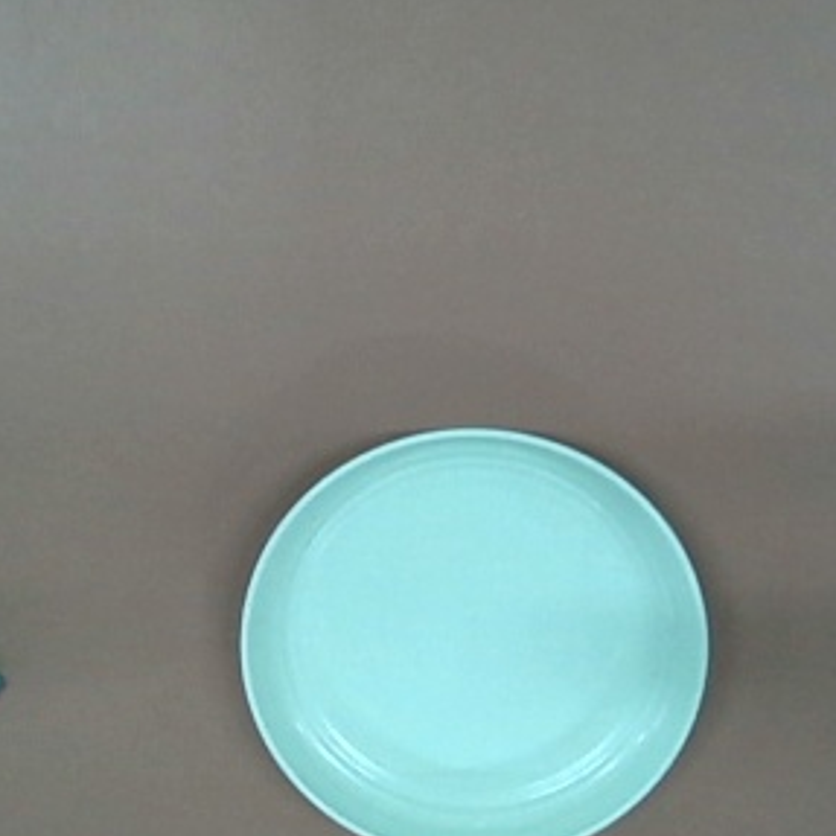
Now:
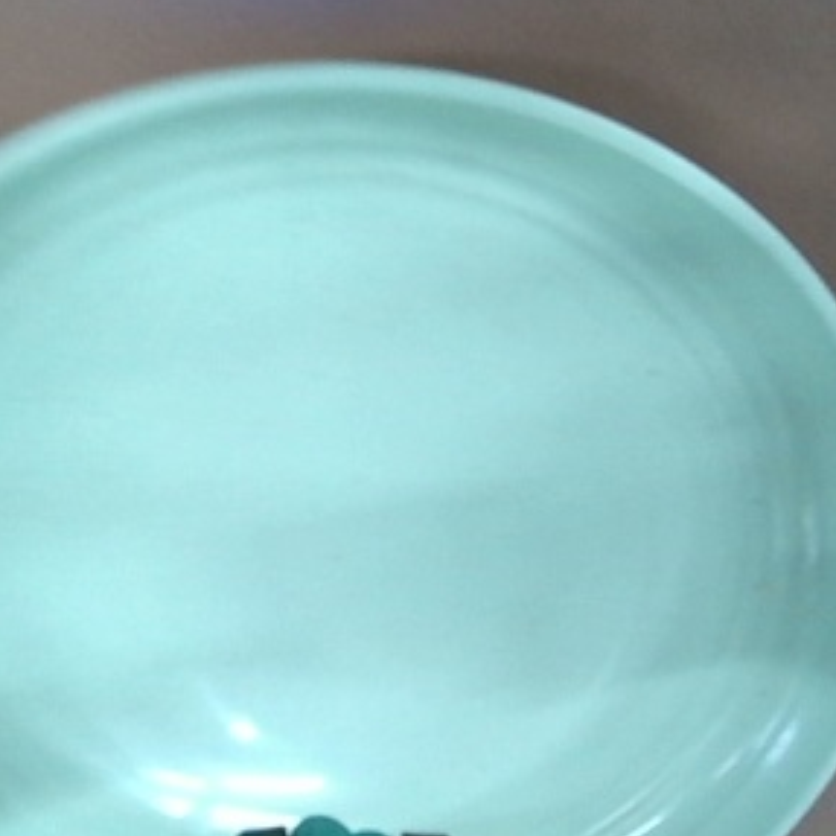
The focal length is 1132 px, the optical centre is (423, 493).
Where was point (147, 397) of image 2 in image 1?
[417, 531]
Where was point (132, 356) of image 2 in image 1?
[416, 514]
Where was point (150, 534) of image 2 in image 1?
[402, 588]
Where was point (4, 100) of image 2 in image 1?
[397, 415]
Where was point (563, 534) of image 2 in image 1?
[571, 626]
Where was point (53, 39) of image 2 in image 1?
[420, 399]
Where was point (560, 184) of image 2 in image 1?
[588, 481]
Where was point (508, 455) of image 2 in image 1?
[553, 586]
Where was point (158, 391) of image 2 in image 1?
[422, 530]
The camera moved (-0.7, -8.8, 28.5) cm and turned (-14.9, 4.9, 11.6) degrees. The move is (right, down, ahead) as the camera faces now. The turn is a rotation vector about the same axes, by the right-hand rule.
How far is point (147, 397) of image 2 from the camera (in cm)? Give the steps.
In image 1: (417, 531)
Lens distortion: small
Without the rotation = (417, 531) rotated by (14.9, -4.9, -11.6) degrees = (296, 244)
Shift in y = 244 - 397 = -153 px
Pixels from centre = 244 - 493 = -249 px
Depth = (focal length × move down - pixels from centre × move ahead) / shift = (1132 × (-8.8) - (-249) × 28.5) / (-153) = (-9961.6 - (-7096.5)) / (-153) = -2865.1 / (-153) = 18.7 cm
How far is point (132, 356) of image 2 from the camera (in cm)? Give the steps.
In image 1: (416, 514)
Lens distortion: small
Without the rotation = (416, 514) rotated by (14.9, -4.9, -11.6) degrees = (291, 227)
Shift in x = 291 - 132 = 159 px
Pixels from centre = 291 - 423 = -132 px
Depth = (focal length × move right - pixels from centre × move ahead) / shift = (1132 × (-0.7) - (-132) × 28.5) / 159 = (-792.4 - (-3762)) / 159 = 2969.6 / 159 = 18.7 cm
